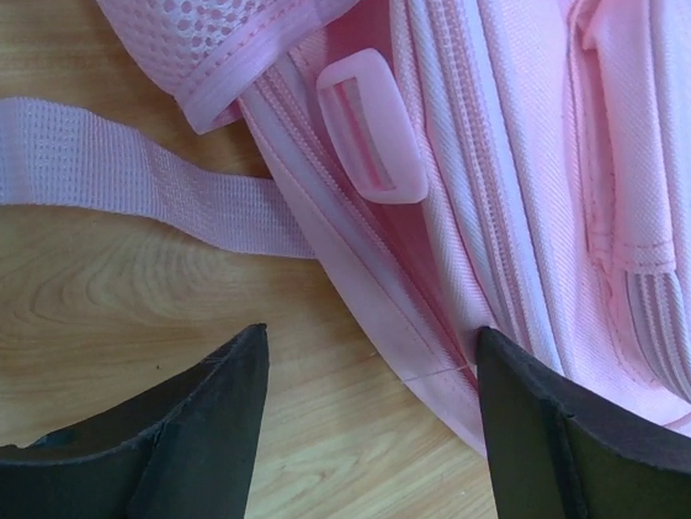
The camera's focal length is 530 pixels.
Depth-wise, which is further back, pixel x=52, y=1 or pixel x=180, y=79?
pixel x=52, y=1
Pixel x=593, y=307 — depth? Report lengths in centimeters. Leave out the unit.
14.5
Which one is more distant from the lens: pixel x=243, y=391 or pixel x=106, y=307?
pixel x=106, y=307
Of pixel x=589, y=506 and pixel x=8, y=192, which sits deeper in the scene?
pixel x=8, y=192
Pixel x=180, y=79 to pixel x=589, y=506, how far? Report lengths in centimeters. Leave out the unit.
11.5
